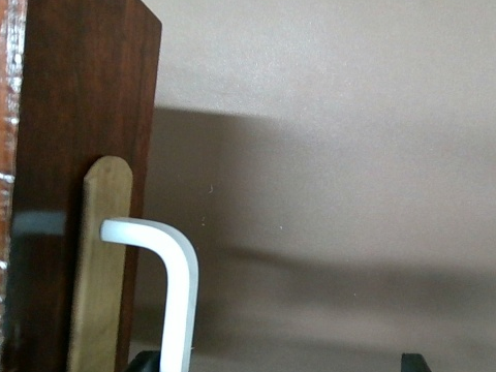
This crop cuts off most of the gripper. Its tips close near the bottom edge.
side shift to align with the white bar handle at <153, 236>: left 4.3 centimeters
